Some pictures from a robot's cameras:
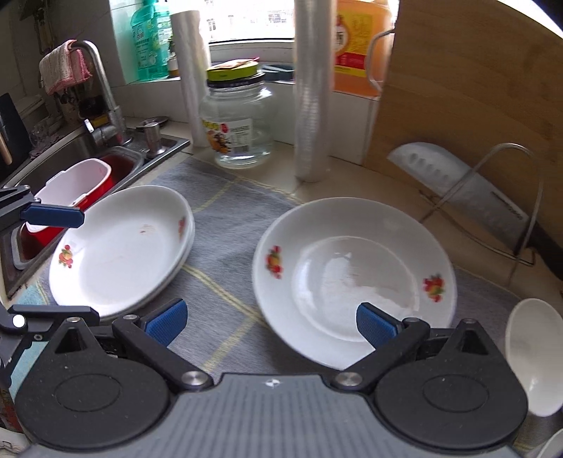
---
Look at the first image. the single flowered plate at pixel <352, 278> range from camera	0.239m.
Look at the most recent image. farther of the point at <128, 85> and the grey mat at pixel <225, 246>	The point at <128, 85>.
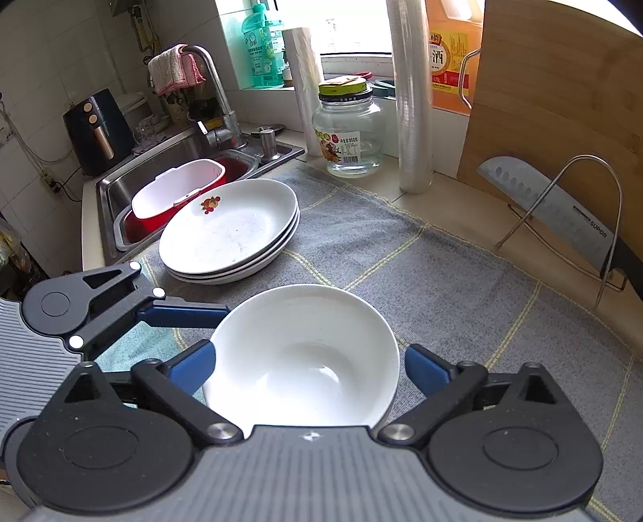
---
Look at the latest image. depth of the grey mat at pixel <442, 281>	0.286m.
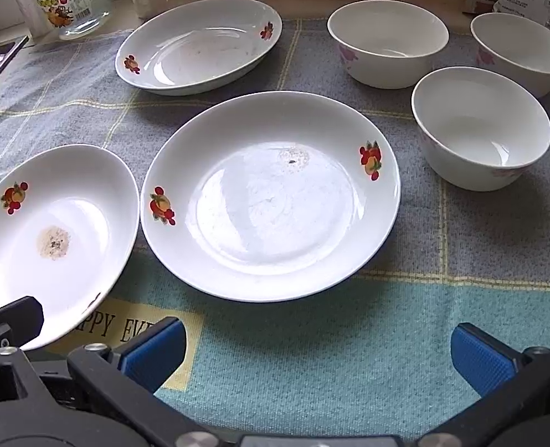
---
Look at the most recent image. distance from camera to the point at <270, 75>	0.400m.
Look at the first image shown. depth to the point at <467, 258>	0.246m.
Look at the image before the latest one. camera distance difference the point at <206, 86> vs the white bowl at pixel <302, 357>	0.626m.
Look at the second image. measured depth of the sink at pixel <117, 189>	0.810m.
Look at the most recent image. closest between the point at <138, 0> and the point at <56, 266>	The point at <56, 266>.
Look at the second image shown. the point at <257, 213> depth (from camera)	0.397m.
